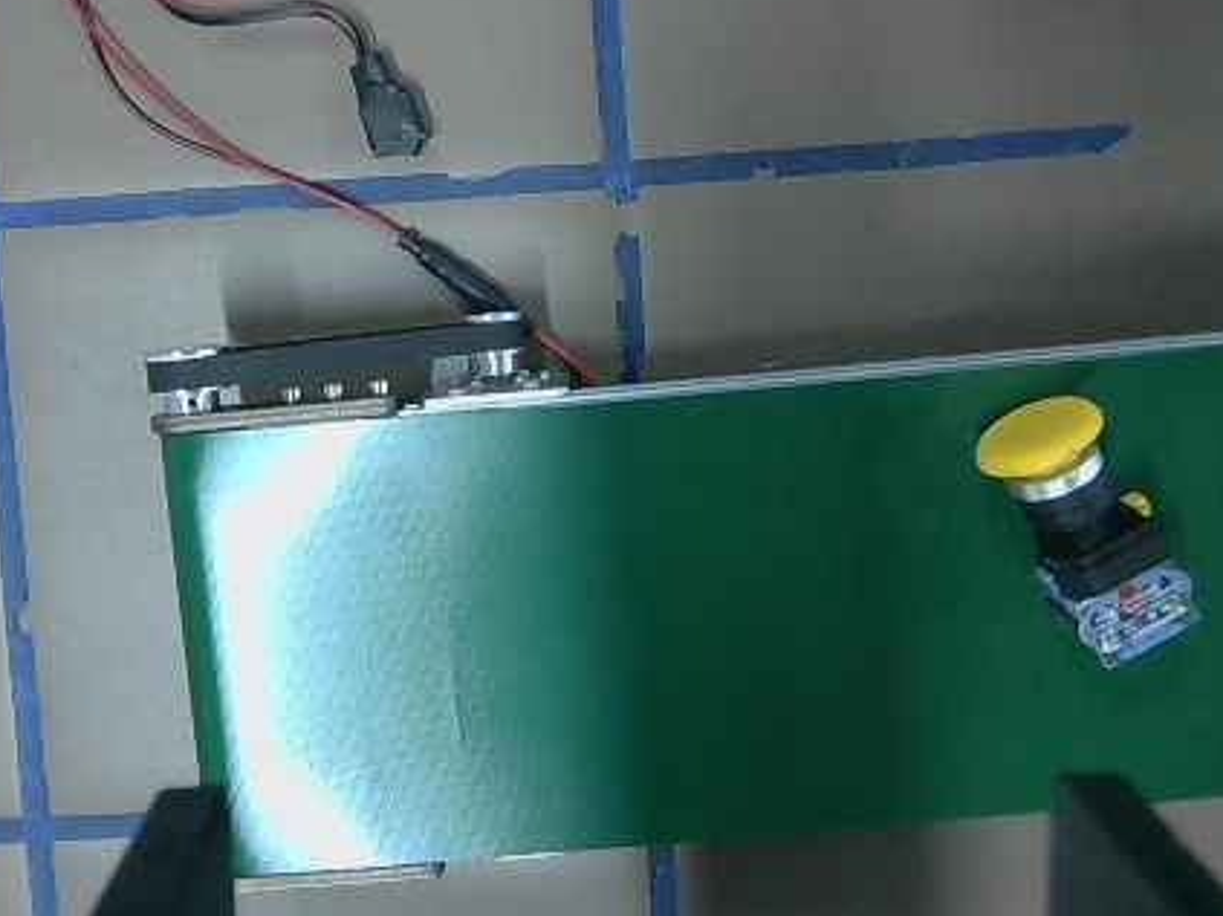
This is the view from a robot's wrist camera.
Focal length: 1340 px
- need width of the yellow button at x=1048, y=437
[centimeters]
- Approx. 2.3 centimeters
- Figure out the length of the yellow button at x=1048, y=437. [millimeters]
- Approx. 40 millimeters
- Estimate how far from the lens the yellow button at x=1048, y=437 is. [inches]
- Approx. 16.4 inches
